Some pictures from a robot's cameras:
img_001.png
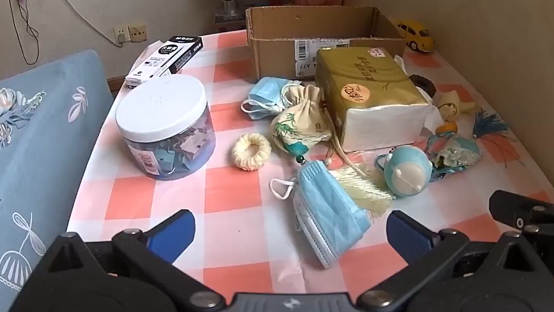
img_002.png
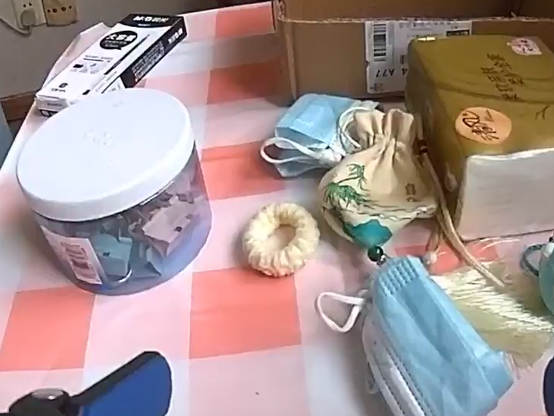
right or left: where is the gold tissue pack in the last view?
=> right
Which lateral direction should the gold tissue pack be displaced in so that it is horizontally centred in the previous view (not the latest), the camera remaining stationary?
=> left
